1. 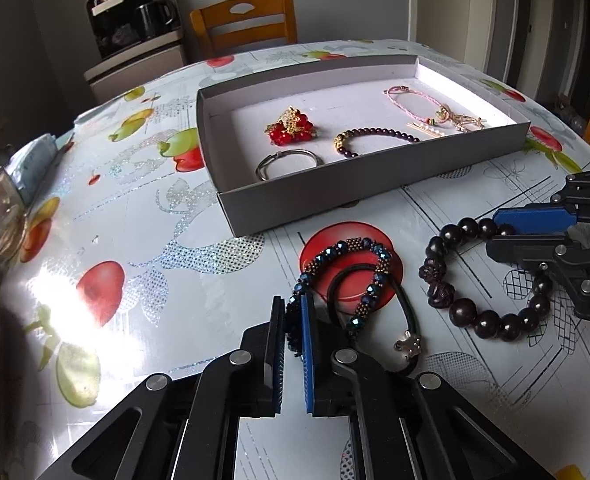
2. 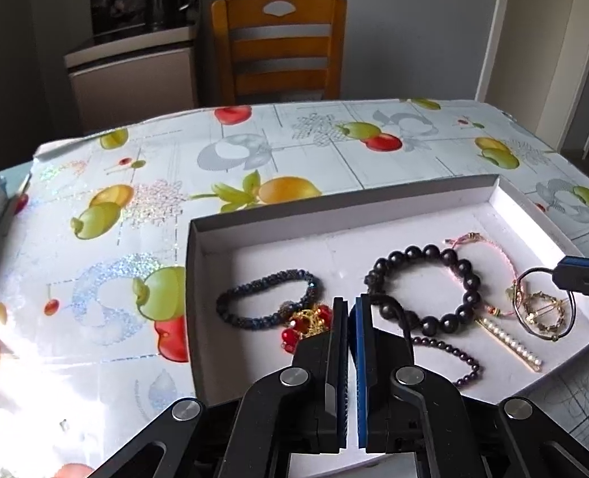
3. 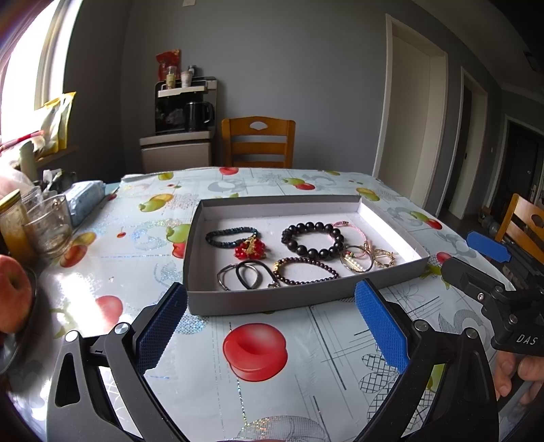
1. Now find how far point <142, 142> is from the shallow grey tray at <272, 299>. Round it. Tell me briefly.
That's roughly 111 centimeters.
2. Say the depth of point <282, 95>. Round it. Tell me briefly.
I'd say 123 centimeters.
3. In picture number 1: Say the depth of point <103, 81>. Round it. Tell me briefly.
It's roughly 69 centimeters from the lens.
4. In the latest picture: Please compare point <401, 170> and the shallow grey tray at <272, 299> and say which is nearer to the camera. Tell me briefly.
It looks like the shallow grey tray at <272, 299> is nearer.
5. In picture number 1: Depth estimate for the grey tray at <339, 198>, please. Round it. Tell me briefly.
Its depth is about 16 centimeters.
